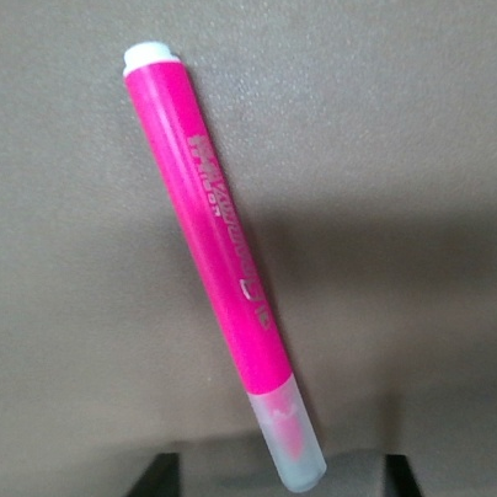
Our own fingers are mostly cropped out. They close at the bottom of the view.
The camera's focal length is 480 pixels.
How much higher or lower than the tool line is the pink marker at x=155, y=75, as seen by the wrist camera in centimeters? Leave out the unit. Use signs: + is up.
+12.1
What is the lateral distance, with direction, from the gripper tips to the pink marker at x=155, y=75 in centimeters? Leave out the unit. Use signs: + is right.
-2.8
